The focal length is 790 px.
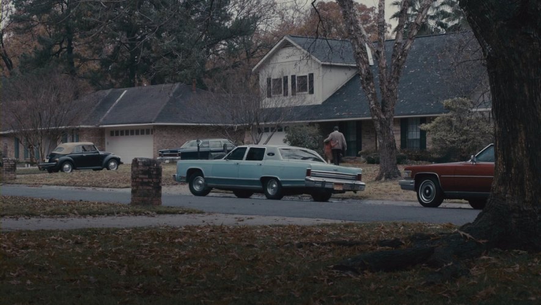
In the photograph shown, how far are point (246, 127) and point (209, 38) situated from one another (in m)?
9.13

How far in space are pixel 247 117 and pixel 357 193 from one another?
1493cm

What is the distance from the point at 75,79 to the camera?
56.7 m

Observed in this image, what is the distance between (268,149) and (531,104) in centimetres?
1450

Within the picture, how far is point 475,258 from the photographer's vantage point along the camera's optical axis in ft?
28.4

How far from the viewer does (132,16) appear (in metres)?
16.1

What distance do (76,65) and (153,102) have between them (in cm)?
1867

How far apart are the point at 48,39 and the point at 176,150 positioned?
20.9m

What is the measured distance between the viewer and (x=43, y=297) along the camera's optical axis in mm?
7078

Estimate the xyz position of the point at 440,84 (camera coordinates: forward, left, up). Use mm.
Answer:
(39625, -8482, 3371)

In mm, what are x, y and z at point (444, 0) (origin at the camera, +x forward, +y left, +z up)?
(56938, -12494, 10894)

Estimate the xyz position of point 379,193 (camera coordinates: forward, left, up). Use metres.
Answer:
(24.12, -3.32, -1.24)

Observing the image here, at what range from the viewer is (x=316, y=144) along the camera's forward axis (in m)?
40.2

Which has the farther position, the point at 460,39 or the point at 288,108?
the point at 288,108

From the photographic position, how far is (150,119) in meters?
49.2

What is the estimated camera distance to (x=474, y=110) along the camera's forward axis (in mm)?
35219

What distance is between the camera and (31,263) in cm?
888

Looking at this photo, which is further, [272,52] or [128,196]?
[272,52]

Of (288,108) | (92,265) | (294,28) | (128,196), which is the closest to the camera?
(92,265)

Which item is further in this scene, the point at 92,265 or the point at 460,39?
the point at 460,39

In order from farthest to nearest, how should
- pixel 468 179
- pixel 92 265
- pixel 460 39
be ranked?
pixel 460 39
pixel 468 179
pixel 92 265

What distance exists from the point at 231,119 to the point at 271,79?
3378 mm

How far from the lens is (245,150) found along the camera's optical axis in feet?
78.0
